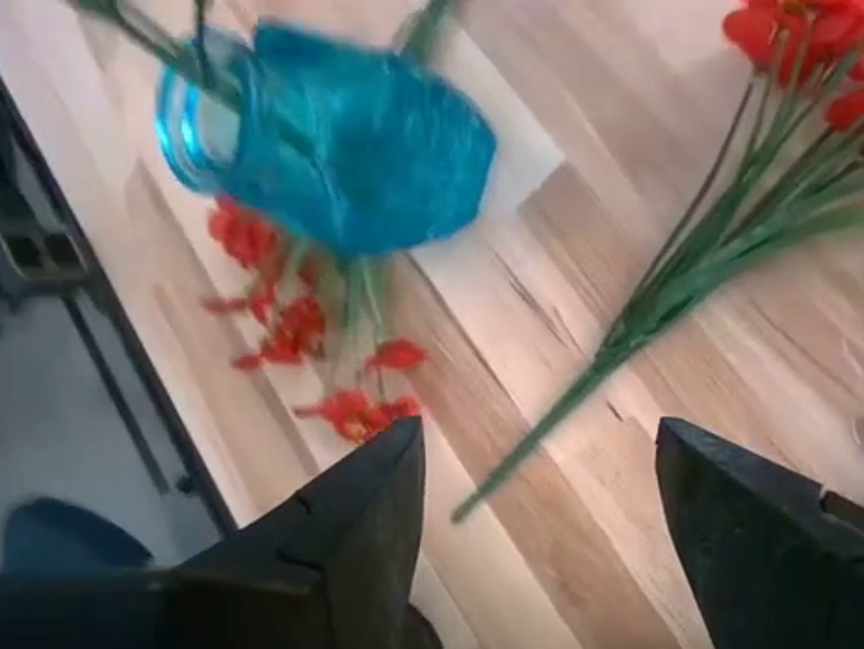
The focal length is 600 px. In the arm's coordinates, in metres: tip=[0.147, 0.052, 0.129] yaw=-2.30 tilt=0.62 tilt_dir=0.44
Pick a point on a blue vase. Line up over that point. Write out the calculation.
Blue vase: at (383, 186)
Spot straight below the gripper: (727, 345)
Offset right in the picture ~ -0.093 m
Offset up in the picture ~ 0.055 m
Picture right, in the arm's axes = (cos(yaw), sin(yaw)) = (cos(-2.30), sin(-2.30)) = (-0.666, -0.746)
Picture up, in the arm's axes = (-sin(yaw), cos(yaw)) = (0.746, -0.666)
Move = offset right * picture right + offset up * picture up = -0.093 * (-0.666, -0.746) + 0.055 * (0.746, -0.666) = (0.103, 0.033) m
Target = tip + move = (0.147, 0.052) + (0.103, 0.033) = (0.250, 0.085) m
Distance to move = sqrt(0.103**2 + 0.033**2) = 0.108 m
Lined up before moving (within 0.02 m)? 0.108 >= 0.02, so no
